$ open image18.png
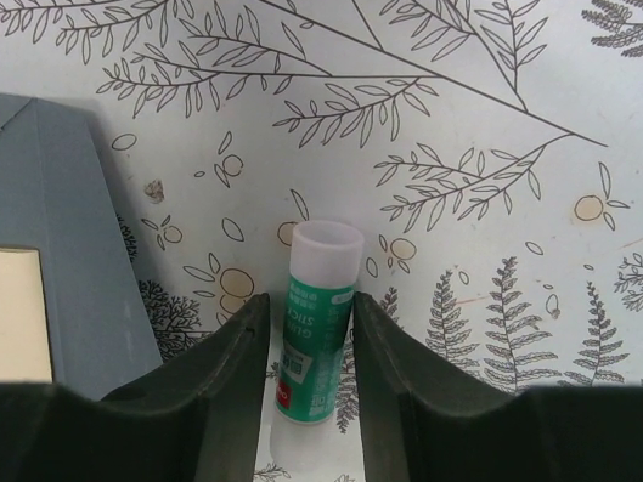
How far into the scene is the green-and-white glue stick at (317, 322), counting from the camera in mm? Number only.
139

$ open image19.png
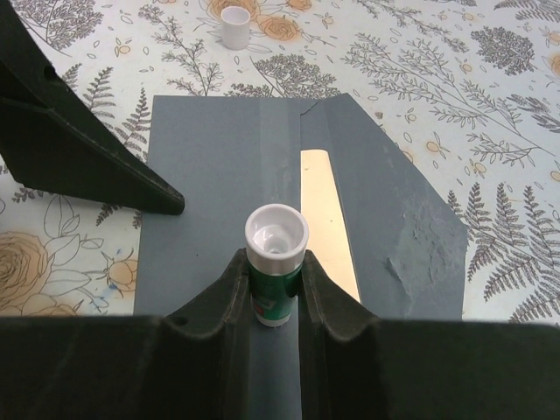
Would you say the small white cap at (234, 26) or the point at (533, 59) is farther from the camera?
point at (533, 59)

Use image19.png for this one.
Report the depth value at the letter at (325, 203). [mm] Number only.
196

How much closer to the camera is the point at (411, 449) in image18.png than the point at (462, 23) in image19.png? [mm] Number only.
239

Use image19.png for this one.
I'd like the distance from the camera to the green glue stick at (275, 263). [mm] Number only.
104

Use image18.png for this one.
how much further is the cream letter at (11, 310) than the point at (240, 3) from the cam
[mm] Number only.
32

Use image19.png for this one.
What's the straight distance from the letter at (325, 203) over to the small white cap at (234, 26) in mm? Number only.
138

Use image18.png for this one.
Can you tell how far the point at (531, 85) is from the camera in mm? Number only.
127

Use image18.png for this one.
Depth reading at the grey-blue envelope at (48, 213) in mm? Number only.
138

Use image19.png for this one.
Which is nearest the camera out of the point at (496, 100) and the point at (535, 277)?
point at (535, 277)

